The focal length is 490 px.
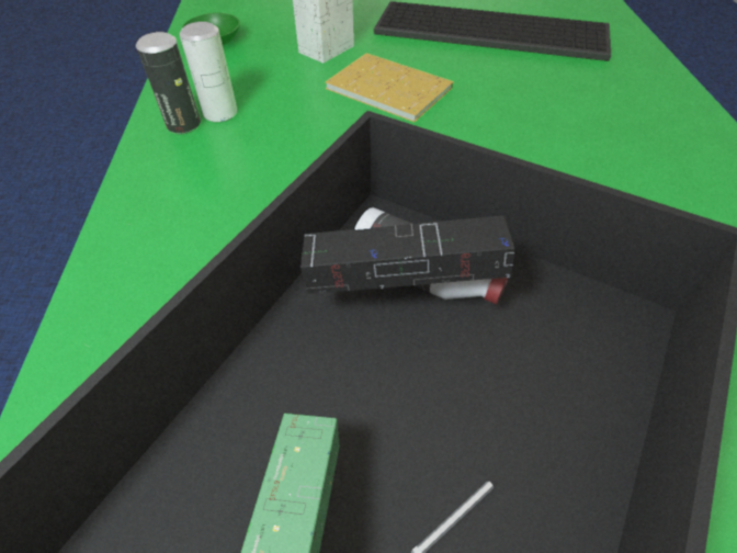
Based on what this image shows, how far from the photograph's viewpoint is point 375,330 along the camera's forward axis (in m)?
0.522

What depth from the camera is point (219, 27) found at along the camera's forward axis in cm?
96.4

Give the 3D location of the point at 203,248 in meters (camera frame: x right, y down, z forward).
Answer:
(-0.203, -0.034, 0.603)

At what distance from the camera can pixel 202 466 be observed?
1.418 feet

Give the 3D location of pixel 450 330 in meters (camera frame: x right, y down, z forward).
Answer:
(0.086, 0.057, 0.521)

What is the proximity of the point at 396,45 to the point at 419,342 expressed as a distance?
2.150ft

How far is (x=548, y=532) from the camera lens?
1.306 feet

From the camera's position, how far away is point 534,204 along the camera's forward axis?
1.757 ft

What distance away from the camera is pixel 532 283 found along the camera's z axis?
0.561 meters

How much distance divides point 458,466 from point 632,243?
0.285 metres

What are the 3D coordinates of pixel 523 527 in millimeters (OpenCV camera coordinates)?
(125, 203, 401)

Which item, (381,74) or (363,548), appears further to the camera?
(381,74)

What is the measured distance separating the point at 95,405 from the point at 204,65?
1.706ft

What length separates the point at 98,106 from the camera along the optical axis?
2.000m

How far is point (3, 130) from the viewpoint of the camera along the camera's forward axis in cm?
190.2

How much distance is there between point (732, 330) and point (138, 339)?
45.5 cm

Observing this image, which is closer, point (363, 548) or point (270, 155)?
point (363, 548)

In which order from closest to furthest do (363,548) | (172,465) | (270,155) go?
(363,548), (172,465), (270,155)

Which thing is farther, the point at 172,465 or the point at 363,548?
the point at 172,465

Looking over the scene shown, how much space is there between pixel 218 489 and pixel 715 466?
0.368 m

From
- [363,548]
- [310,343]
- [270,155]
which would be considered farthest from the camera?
[270,155]

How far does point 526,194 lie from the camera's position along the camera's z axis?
20.94 inches

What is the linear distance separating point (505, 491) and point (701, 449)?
0.507ft
